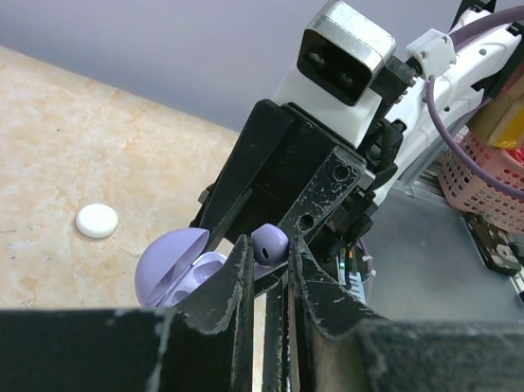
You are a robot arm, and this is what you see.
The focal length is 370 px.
- est. length of the lid at 172,252: 3.7 centimetres.
- the small white disc - width: 4.8 centimetres.
- the lid at 172,252 width: 1.9 centimetres.
- farther item, the lid at 172,252 vs the small white disc: The small white disc.
- spatial distance the small white disc at 97,221 to the lid at 172,252: 35.1 centimetres.
